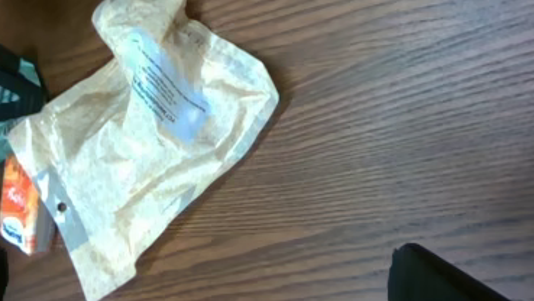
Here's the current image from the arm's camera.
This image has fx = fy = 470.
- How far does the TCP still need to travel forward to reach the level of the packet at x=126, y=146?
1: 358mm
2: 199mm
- 2
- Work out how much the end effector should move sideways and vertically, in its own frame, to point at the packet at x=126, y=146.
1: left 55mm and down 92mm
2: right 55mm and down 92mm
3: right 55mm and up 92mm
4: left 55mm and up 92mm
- 1
